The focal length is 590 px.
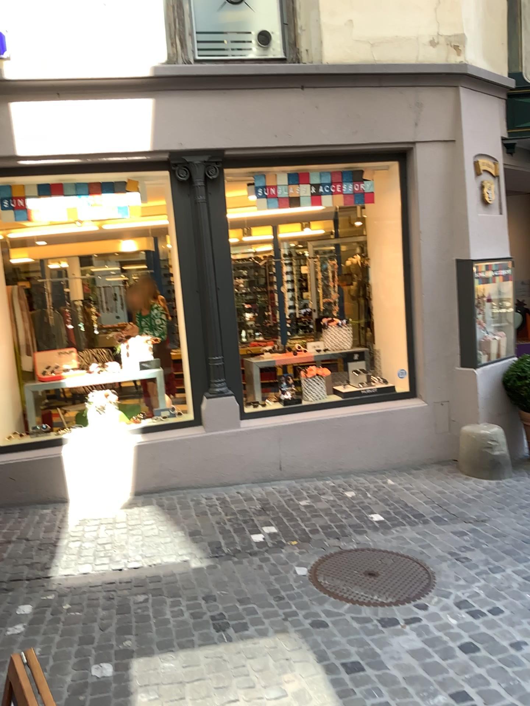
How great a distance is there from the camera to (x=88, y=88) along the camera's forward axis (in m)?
4.42

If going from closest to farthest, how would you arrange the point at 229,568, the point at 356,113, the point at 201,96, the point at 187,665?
the point at 187,665, the point at 229,568, the point at 201,96, the point at 356,113

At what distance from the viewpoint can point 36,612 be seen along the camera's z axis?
3123 millimetres

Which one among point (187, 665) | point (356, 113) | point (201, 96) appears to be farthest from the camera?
point (356, 113)

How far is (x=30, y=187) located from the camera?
15.0ft

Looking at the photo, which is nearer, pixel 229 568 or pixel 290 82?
pixel 229 568

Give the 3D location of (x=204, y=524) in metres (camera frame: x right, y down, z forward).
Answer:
(-0.45, 1.26, 4.27)

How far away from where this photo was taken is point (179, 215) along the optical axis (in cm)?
483

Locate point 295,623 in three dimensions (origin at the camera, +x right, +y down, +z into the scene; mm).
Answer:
(146, 1356, 2932)

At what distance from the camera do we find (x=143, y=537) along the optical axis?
13.4ft

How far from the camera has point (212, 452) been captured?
4984mm

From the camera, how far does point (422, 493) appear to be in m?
4.73

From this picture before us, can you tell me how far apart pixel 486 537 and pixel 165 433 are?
8.43ft

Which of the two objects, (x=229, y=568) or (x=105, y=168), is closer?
(x=229, y=568)

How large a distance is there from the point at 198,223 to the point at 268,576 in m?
2.80

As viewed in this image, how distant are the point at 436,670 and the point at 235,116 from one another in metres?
4.05

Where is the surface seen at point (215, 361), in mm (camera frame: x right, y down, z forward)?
(-430, 88, 4992)

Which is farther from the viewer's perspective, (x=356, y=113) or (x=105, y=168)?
(x=356, y=113)

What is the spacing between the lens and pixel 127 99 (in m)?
4.51

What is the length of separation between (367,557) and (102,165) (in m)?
3.46

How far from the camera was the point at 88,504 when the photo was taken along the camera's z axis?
4695 millimetres

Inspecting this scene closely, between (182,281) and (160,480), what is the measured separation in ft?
5.51

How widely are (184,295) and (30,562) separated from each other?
2.32 m
